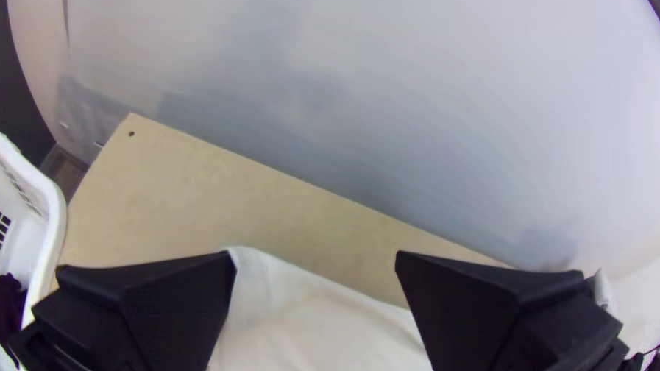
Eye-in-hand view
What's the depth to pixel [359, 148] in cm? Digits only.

39.5

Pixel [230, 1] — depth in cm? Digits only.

22.7

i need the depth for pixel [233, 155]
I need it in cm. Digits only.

25.4

